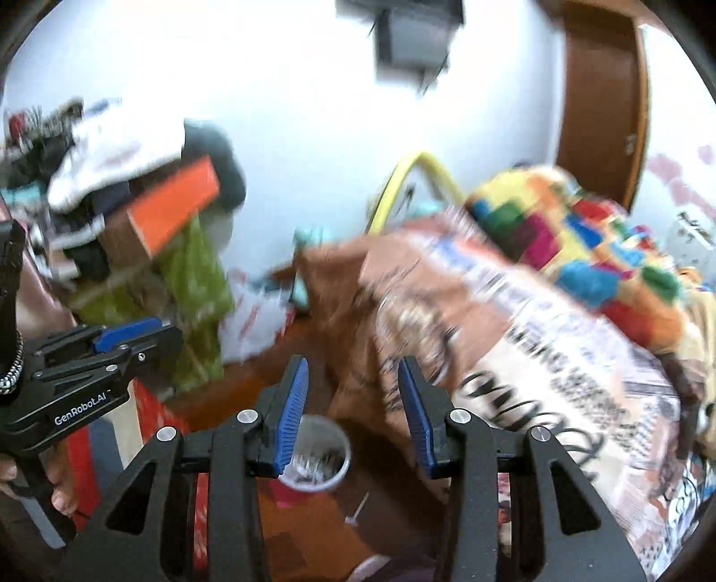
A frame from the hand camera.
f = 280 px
[request] From this vantage point, how far off is pixel (261, 297)?
[reply] Around 93.6 centimetres.
[request] Looking from the camera, how much further away is pixel (140, 241) than pixel (272, 410)?
[reply] Pixel (140, 241) sits 29.9 centimetres further back.
[request] depth of the cup seen at (329, 465) relative to pixel (451, 303), how much more
[reply] Around 17.9 centimetres deeper.
